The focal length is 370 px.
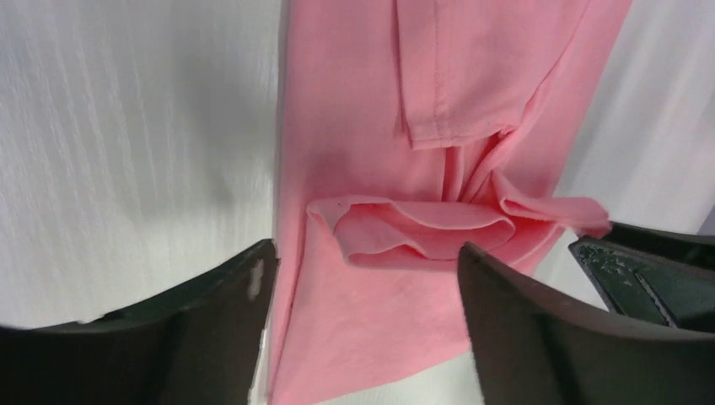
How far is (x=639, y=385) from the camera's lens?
5.3 centimetres

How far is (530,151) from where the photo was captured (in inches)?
9.67

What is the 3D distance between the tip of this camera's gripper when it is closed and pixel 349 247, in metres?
0.02

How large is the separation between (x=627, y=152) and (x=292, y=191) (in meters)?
0.31

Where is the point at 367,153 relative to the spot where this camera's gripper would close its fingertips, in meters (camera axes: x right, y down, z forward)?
(0.002, -0.044, 0.033)

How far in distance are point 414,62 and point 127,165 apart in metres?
0.13

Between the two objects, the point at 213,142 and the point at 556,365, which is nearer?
the point at 556,365

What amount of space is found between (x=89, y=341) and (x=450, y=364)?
1.110 feet

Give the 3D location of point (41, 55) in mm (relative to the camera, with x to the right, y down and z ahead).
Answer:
(-99, -45, 111)

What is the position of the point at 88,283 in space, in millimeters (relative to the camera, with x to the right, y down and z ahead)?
(-113, 33, 148)

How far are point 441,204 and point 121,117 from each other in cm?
15.6

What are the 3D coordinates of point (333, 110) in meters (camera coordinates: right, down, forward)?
(-0.014, -0.042, 0.165)

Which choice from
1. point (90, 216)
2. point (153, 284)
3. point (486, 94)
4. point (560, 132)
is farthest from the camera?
point (560, 132)

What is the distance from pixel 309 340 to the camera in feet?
0.73

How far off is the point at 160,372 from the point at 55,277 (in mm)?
110

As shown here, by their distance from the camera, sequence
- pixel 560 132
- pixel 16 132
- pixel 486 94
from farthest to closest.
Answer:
pixel 560 132, pixel 486 94, pixel 16 132

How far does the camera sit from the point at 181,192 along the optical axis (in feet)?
0.49

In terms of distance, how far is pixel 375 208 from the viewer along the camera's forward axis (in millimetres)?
187

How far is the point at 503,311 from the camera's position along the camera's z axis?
0.318 feet

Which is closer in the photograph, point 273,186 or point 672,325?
point 273,186

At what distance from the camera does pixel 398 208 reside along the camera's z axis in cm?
19.0

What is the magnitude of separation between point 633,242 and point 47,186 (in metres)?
0.29

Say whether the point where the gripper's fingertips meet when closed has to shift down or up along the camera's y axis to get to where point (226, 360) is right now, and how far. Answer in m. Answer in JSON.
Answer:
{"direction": "down", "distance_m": 0.023}

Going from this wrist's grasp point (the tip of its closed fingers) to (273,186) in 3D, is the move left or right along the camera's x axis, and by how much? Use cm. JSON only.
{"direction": "left", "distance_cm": 4.2}

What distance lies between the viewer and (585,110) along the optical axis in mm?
261

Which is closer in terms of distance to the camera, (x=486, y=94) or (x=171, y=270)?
(x=171, y=270)

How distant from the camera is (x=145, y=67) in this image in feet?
0.41
